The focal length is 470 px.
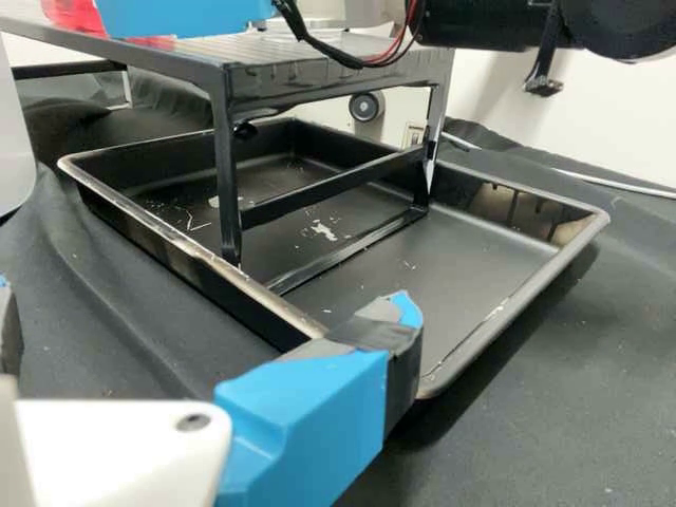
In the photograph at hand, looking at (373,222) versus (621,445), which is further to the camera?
(373,222)

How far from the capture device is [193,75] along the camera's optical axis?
0.237 m

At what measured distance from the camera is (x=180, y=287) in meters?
0.314

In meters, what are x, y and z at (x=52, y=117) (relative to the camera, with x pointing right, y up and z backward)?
(-0.348, 0.169, -0.589)

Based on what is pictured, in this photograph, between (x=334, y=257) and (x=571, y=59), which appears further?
(x=571, y=59)

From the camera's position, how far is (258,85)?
0.237 metres

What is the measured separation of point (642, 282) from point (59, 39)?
44.5 centimetres

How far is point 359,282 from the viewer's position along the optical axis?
1.088 feet

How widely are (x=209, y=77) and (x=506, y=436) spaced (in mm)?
224

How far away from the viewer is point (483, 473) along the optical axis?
0.693ft

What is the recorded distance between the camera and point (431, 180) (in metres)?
0.429

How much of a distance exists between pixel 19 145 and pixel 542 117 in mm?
583

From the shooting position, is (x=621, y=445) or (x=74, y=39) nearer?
(x=621, y=445)

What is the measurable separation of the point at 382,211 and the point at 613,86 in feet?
1.144

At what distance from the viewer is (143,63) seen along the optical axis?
266mm

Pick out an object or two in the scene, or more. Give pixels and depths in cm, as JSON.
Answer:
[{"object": "tray", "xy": [190, 248], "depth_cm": 28.7}]

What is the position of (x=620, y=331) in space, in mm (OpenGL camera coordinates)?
(181, -48, -304)

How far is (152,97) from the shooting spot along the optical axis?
0.703 m
